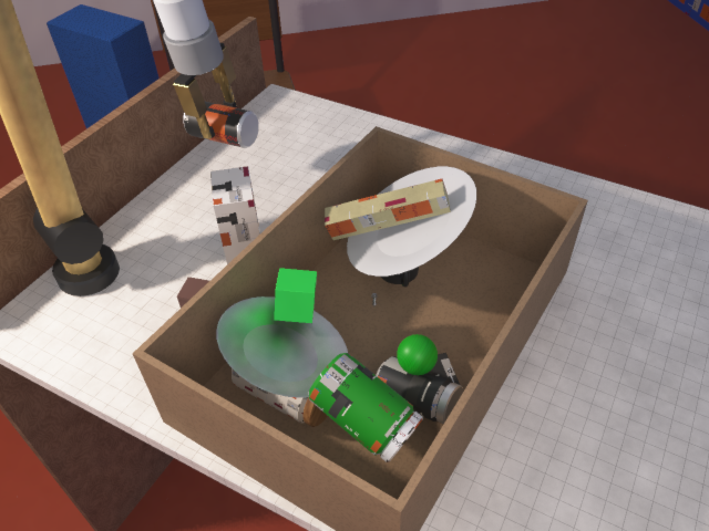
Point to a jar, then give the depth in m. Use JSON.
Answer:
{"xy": [422, 389], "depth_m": 0.901}

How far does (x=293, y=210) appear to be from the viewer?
3.415 ft

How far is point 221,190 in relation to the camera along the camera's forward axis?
110.2cm

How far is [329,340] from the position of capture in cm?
97.7

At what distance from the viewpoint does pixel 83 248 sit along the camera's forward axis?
109.6 cm

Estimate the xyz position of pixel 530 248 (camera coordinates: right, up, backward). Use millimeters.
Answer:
(314, 31, -1161)

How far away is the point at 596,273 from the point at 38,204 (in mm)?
941

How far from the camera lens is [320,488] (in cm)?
78.6

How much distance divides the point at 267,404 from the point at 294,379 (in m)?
0.110

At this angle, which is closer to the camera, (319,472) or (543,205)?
(319,472)

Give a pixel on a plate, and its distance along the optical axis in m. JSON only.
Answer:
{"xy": [415, 235], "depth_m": 1.058}

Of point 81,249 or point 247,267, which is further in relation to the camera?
point 81,249

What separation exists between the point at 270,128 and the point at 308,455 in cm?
92.7

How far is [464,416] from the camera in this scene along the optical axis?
0.813 m

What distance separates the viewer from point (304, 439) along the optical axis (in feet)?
3.102

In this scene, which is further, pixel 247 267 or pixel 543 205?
pixel 543 205

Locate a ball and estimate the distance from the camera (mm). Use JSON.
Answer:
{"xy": [417, 354], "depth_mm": 884}

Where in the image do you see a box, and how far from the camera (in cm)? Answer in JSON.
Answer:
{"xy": [234, 209], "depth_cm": 109.1}

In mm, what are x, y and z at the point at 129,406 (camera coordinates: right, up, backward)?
(-338, -212, -997)

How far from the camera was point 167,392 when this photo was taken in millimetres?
874

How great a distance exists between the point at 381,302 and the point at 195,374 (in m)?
0.330
